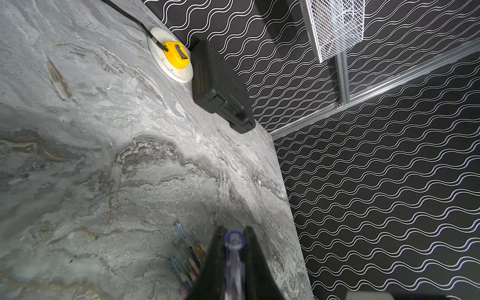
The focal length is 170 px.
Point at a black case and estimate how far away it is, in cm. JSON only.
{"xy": [220, 95], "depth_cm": 40.7}
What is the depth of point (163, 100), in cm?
32.5
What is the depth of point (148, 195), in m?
0.233
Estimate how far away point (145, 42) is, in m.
0.341
